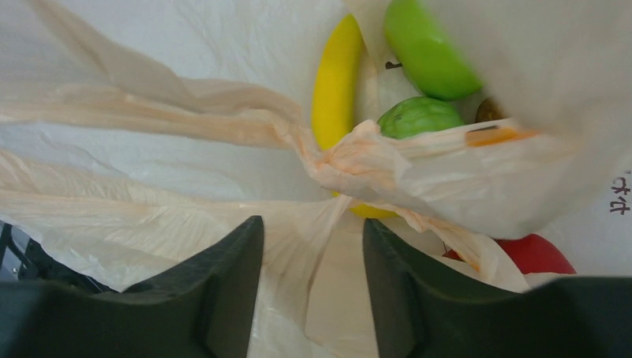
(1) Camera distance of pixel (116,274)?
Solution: approx. 19.6 centimeters
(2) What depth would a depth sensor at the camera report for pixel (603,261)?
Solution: approx. 21.9 centimeters
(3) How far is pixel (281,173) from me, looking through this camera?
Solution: approx. 30.6 centimeters
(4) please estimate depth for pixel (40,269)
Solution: approx. 41.5 centimeters
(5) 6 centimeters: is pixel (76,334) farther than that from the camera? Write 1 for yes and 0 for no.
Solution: 0
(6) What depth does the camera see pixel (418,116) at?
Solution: approx. 19.9 centimeters
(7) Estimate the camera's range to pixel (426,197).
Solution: approx. 13.9 centimeters
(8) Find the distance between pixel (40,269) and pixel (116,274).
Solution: approx. 31.6 centimeters
